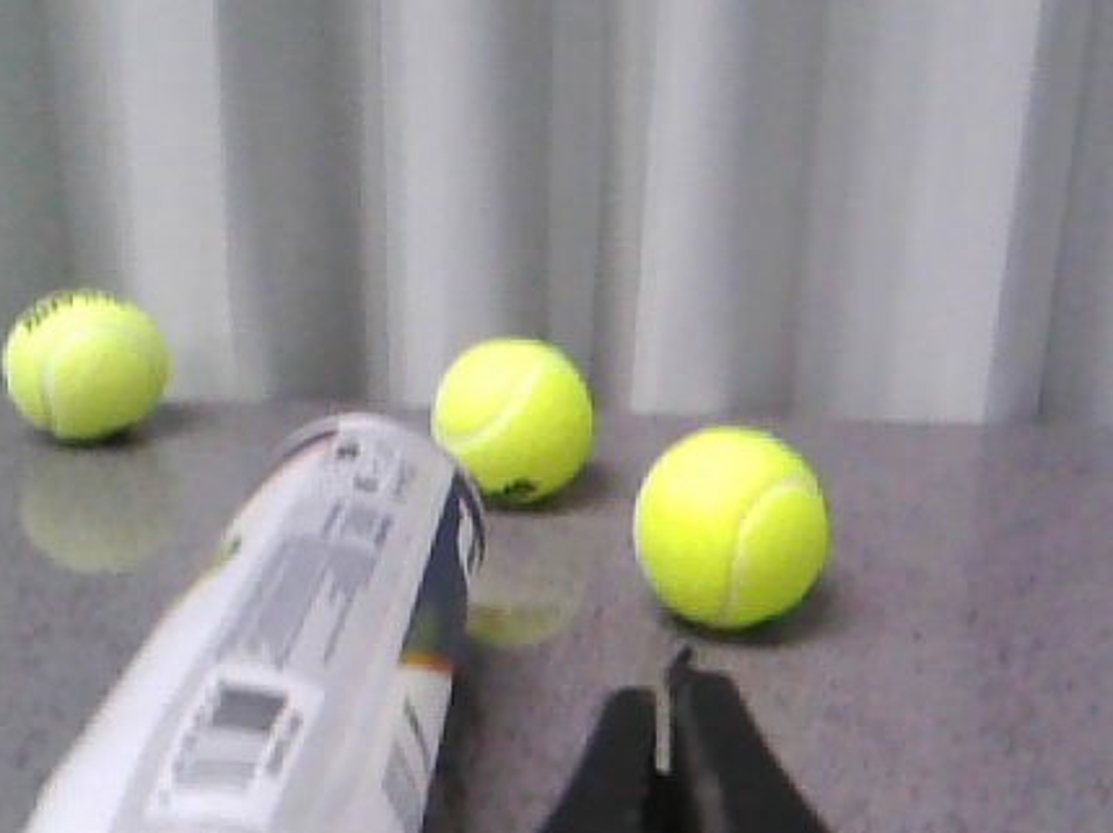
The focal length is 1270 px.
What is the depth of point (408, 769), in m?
0.27
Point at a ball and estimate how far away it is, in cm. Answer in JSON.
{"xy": [727, 509], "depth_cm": 41.3}
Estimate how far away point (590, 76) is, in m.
0.66
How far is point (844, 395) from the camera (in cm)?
69.8
